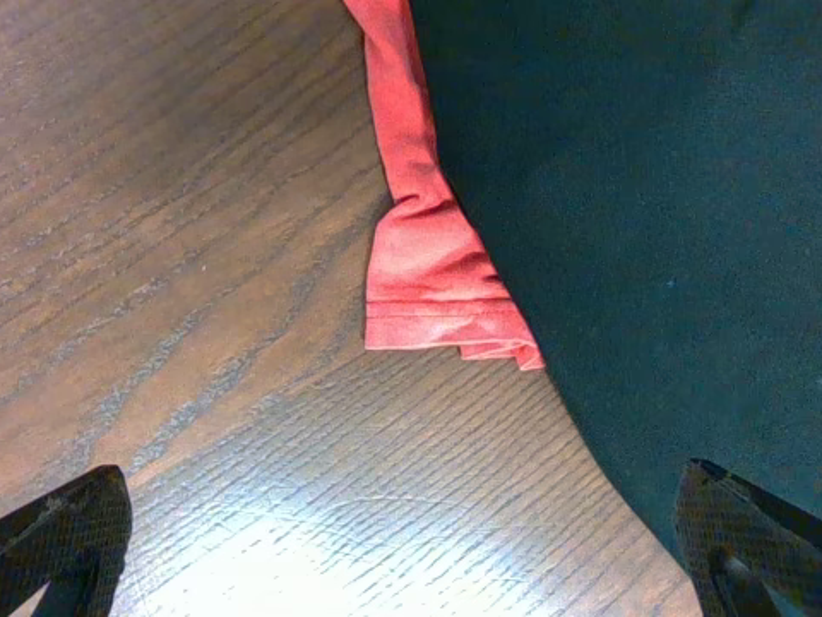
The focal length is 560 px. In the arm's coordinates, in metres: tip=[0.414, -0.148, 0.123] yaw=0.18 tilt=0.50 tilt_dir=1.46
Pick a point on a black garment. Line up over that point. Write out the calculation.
Black garment: at (697, 143)
Where the gripper would land: (349, 408)
Error right in the picture ≈ 0.149 m
Error up in the picture ≈ 0.113 m
Picture right, in the arm's axes = (cos(yaw), sin(yaw)) = (cos(0.18), sin(0.18)) = (0.984, 0.179)
Picture up, in the arm's axes = (-sin(yaw), cos(yaw)) = (-0.179, 0.984)
Move = error right × picture right + error up × picture up = 0.149 × (0.984, 0.179) + 0.113 × (-0.179, 0.984) = (0.126, 0.138) m
New position = tip + move = (0.414, -0.148) + (0.126, 0.138) = (0.540, -0.010) m
Length of the move = √(0.126² + 0.138²) = 0.187 m
Lined up to begin with (within 0.02 m)? 0.187 ≥ 0.02, so no
